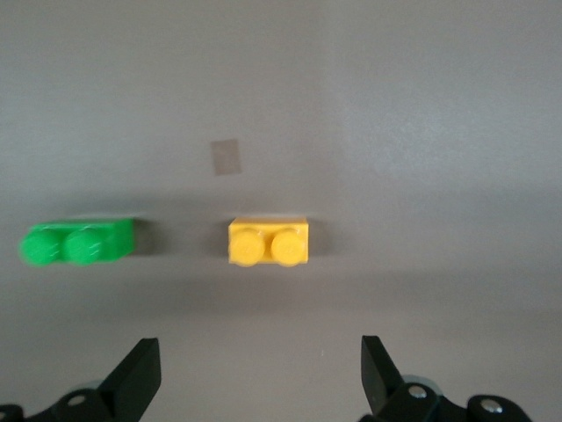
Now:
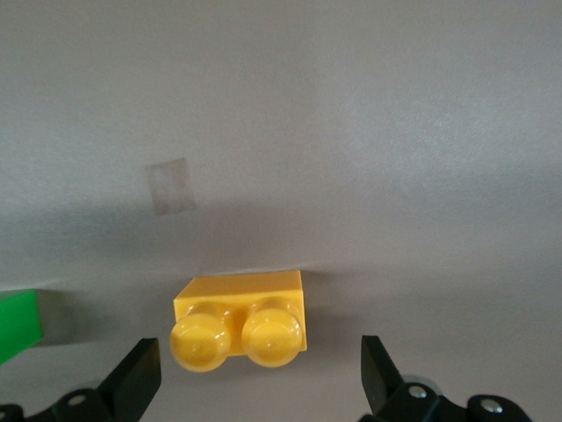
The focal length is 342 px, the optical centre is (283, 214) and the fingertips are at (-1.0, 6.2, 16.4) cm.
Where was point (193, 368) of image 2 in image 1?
[240, 264]
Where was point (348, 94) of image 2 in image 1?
[345, 105]
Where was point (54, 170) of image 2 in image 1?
[148, 140]
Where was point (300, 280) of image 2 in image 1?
[306, 221]
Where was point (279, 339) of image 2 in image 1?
[293, 248]
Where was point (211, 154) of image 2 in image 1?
[253, 138]
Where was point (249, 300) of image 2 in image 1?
[275, 228]
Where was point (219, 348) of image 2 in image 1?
[257, 252]
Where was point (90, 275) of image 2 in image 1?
[169, 211]
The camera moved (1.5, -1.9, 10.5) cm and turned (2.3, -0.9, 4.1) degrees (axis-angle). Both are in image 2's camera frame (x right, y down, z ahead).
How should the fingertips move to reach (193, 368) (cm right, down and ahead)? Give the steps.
Same point in image 1: (240, 264)
Lens distortion: small
Without the rotation = (240, 264) rotated by (-2.3, 0.9, -4.1) degrees = (249, 281)
Shift in y = 281 - 368 = -87 px
Pixels from centre = 281 - 214 = 67 px
Depth = (focal length × move down - pixels from centre × move ahead) / shift = (342 × (-1.9) - 67 × 10.5) / (-87) = (-649.8 - 703.5) / (-87) = -1353.3 / (-87) = 15.6 cm
Right of the camera = (x - centre x) × depth / focal length = (193 - 283) × 15.6 / 342 = -4.1 cm
Down from the camera = (y - centre y) × depth / focal length = (368 - 214) × 15.6 / 342 = 7.0 cm
Offset = (right, down, depth) - fingertips = (-4.1, 7.0, 15.6) - (-1.0, 6.2, 16.4) = (-3.1, 0.8, -0.8) cm
Would closing now pinch that exact spot? maybe
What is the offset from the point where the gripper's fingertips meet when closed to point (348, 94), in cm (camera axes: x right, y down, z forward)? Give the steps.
Same point in image 1: (345, 105)
Lens distortion: small
Without the rotation = (345, 105) rotated by (-2.3, 0.9, -4.1) degrees = (342, 115)
Shift in y = 115 - 94 = 21 px
Pixels from centre = 115 - 214 = -99 px
Depth = (focal length × move down - pixels from centre × move ahead) / shift = (342 × (-1.9) - (-99) × 10.5) / 21 = (-649.8 - (-1039.5)) / 21 = 389.7 / 21 = 18.6 cm
Right of the camera = (x - centre x) × depth / focal length = (348 - 283) × 18.6 / 342 = 3.5 cm
Down from the camera = (y - centre y) × depth / focal length = (94 - 214) × 18.6 / 342 = -6.5 cm
Offset = (right, down, depth) - fingertips = (3.5, -6.5, 18.6) - (-1.0, 6.2, 16.4) = (4.5, -12.7, 2.2) cm
Would closing now pinch that exact spot? no
